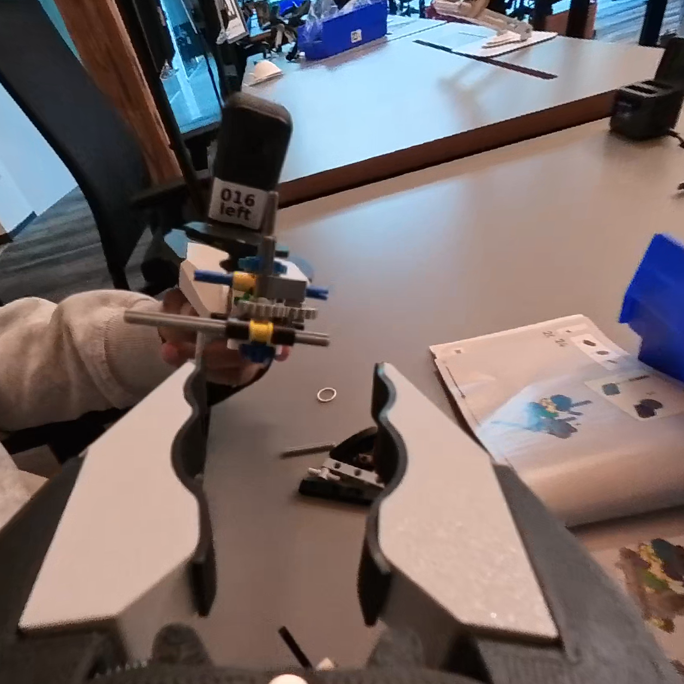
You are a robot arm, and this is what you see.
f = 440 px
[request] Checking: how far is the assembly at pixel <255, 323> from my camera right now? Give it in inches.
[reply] 6.0 inches
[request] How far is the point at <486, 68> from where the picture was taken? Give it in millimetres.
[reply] 1068 millimetres
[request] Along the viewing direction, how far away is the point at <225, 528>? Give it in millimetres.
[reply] 279 millimetres
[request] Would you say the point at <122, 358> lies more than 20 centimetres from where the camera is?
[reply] Yes
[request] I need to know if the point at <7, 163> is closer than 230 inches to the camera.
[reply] Yes
